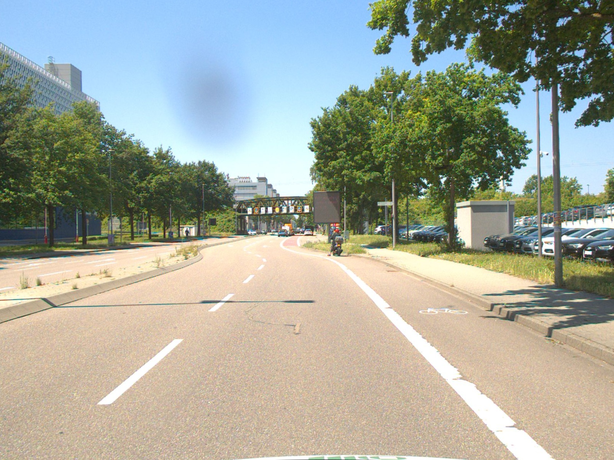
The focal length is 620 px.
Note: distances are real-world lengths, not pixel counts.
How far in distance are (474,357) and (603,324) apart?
8.61ft

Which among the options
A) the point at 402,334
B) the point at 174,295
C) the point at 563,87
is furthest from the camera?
the point at 174,295

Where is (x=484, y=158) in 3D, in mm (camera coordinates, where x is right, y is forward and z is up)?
(8207, 28473, 3164)

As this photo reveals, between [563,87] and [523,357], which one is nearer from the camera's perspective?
[523,357]

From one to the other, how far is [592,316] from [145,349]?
22.0ft

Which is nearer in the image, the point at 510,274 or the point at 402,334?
the point at 402,334

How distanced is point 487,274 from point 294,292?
6347mm

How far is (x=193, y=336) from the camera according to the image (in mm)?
8873

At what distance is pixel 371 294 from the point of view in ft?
47.8

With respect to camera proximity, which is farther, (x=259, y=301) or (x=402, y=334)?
(x=259, y=301)

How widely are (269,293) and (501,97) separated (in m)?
18.1

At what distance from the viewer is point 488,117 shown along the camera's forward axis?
2721 cm

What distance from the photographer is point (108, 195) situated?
2771 inches

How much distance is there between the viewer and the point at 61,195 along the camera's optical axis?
2344 inches

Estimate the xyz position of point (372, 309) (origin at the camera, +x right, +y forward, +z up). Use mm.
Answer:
(1255, 11945, -1459)

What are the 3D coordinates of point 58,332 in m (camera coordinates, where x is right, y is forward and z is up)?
(-3.65, 9.20, -1.43)

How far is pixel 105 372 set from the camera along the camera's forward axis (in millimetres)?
6662

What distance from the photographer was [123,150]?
74514mm

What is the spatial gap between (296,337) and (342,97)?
4625 cm

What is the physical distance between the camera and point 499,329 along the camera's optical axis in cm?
963

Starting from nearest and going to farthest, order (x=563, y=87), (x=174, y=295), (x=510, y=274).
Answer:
(x=563, y=87) < (x=174, y=295) < (x=510, y=274)

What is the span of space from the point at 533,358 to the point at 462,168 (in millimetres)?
20815

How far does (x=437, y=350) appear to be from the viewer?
26.1ft
